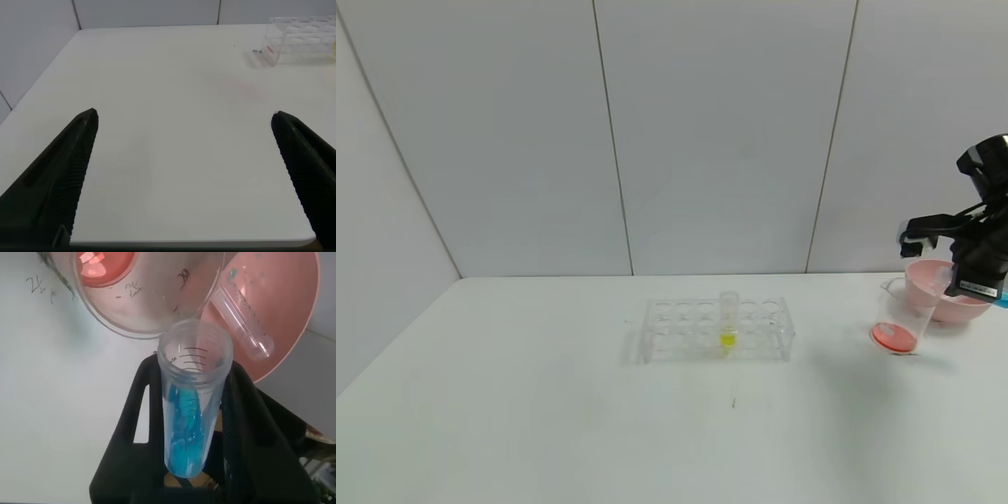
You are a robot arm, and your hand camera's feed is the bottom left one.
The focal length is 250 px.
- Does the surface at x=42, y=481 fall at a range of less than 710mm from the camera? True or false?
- true
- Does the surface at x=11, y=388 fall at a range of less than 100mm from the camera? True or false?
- false
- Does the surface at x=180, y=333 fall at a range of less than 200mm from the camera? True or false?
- true
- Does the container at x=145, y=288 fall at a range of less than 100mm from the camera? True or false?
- false
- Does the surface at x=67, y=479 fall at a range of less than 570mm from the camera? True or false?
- true
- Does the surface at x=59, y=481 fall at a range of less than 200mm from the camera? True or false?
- false
